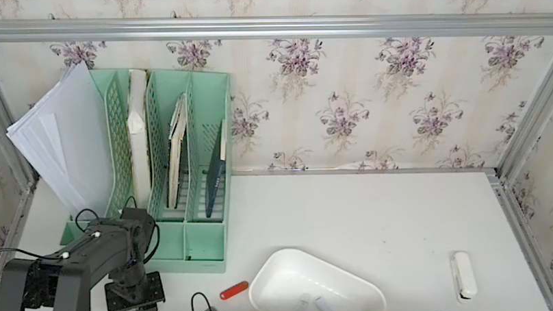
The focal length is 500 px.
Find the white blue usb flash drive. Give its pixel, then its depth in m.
(324, 305), 0.994 m
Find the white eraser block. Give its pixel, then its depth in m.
(465, 272), 1.010 m
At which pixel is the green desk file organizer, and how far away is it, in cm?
(167, 156), 102.8 cm
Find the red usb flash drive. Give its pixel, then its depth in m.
(235, 290), 1.018 m
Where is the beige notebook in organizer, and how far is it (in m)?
(174, 157), 1.032 m
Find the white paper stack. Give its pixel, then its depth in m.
(79, 160), 0.992 m
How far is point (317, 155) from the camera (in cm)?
125.0
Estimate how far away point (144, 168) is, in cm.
102.1
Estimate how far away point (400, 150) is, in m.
1.246
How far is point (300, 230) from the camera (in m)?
1.126
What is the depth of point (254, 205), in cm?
118.3
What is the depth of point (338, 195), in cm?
124.3
